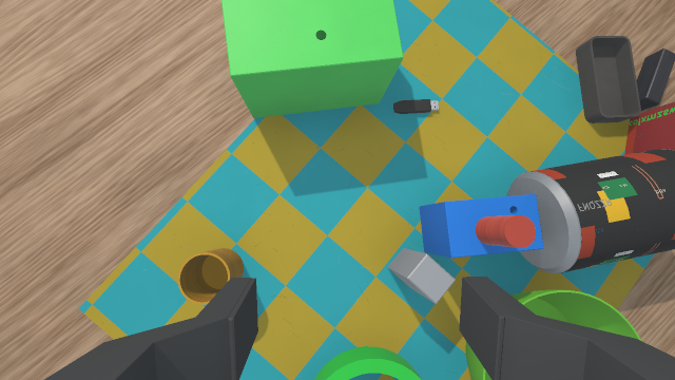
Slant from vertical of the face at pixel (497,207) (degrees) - 90°
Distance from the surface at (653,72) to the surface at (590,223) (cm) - 18.7 centimetres
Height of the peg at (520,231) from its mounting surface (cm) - 3.4 centimetres
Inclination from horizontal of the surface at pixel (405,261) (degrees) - 90°
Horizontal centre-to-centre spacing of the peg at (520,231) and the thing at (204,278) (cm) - 18.8 centimetres
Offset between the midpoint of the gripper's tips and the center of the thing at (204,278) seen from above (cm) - 8.8 centimetres
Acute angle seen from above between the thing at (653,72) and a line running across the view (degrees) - 64°
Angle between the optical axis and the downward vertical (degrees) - 7°
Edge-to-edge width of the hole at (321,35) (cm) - 0.6 centimetres
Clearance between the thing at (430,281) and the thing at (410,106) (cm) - 11.1 centimetres
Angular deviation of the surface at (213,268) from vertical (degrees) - 90°
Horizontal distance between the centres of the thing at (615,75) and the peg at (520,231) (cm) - 19.0 centimetres
